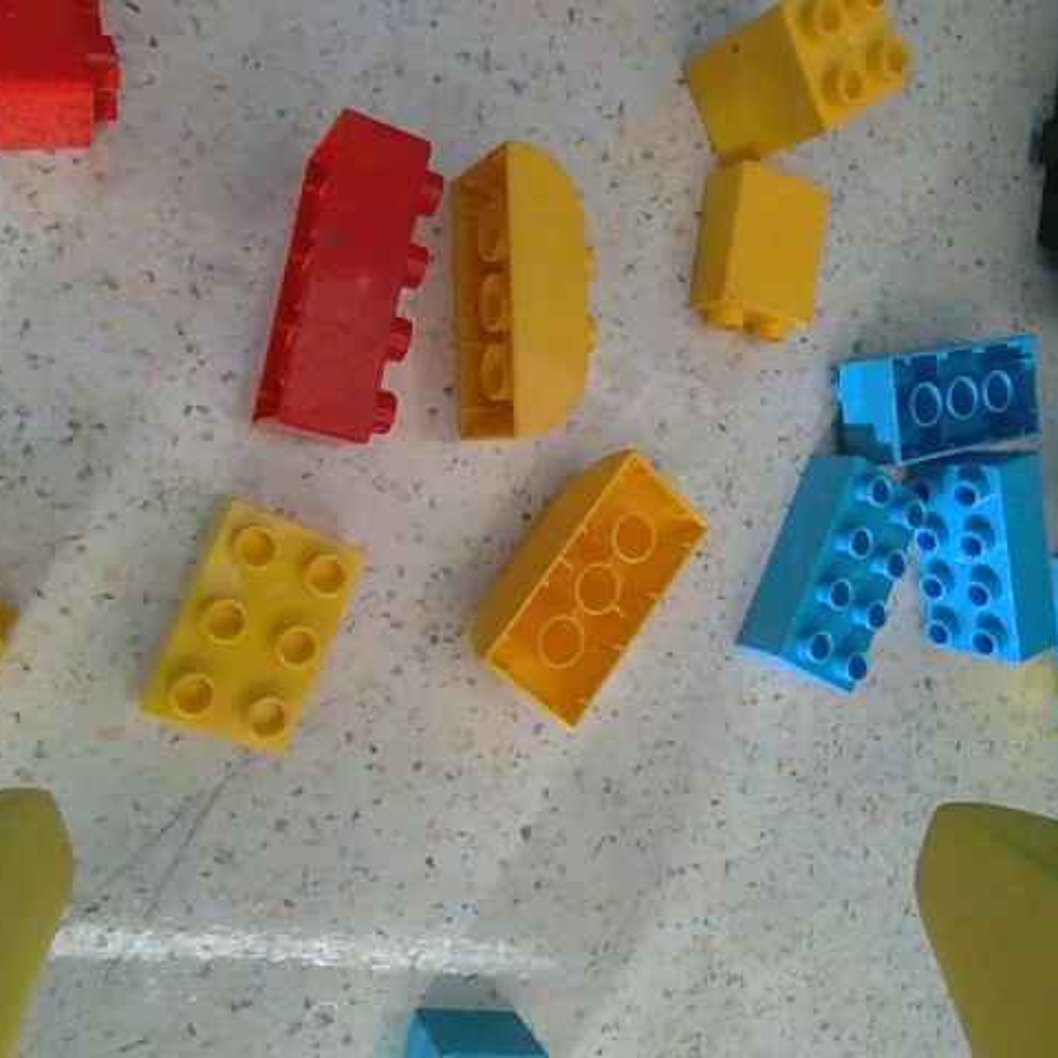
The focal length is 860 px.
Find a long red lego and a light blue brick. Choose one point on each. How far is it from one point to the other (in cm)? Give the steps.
Long red lego: pixel (369, 188), depth ~ 17.1 cm
Light blue brick: pixel (818, 611), depth ~ 24.4 cm
Gap across the image ~ 15.0 cm
Depth gap = 24.4 - 17.1 = 7.3 cm
Straight-line distance = sqrt(gap across the image**2 + depth gap**2) = sqrt(15.0**2 + 7.3**2) = 16.7 cm
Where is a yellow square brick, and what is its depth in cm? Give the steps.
Location: (236, 673)
Edge pixels: (210, 733), (297, 526)
Span in the image = sqrt((297 - 210)**2 + (733 - 526)**2) = 225 px
Actual span ~ 4.6 cm
Depth = focal length * actual span / span in the image = 860 * 4.6 / 225 = 17.6 cm
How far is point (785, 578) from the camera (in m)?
0.249
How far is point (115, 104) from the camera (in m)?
0.169
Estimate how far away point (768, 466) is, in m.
0.256
